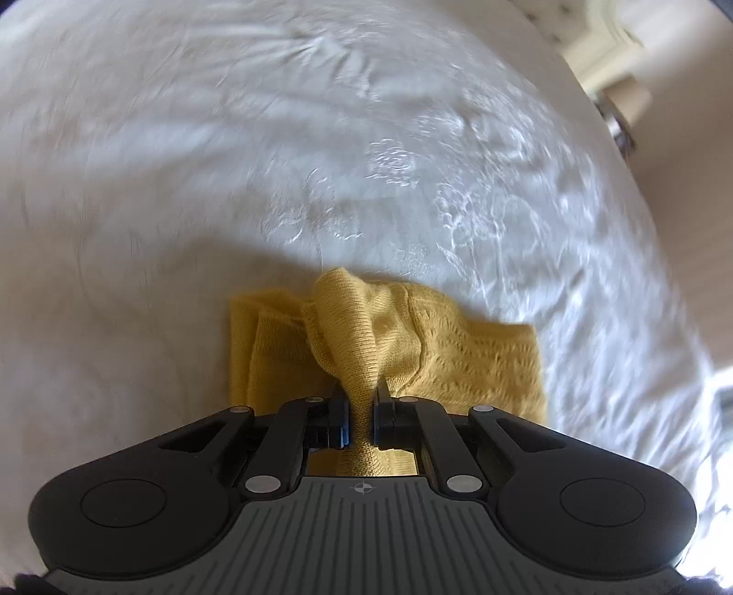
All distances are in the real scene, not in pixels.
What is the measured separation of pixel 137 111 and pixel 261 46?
0.452 ft

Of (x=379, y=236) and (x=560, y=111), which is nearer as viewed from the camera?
(x=379, y=236)

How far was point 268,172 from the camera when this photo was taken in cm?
19.1

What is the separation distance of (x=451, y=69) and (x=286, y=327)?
0.48 metres

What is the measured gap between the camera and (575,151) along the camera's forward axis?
614 mm

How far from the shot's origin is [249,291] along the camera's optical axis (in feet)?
0.53

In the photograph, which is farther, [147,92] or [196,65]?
[196,65]

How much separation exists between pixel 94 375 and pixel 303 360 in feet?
0.33

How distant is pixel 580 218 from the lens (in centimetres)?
45.6

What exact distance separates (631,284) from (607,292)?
0.571 feet

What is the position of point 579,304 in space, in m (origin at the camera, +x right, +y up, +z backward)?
(0.261, 0.000, -0.349)

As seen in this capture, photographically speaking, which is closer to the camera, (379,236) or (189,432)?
(189,432)

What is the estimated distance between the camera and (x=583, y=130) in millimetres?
749

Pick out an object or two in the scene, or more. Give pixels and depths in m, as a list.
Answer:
- white embroidered bedspread [274, 160]: 0.197 m
- yellow knit garment [481, 357]: 0.212 m

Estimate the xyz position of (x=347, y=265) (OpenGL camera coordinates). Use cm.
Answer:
(-0.9, 2.3, -19.8)

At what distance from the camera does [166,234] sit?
0.488 feet

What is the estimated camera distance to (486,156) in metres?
0.34

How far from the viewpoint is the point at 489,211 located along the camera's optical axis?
0.30 meters
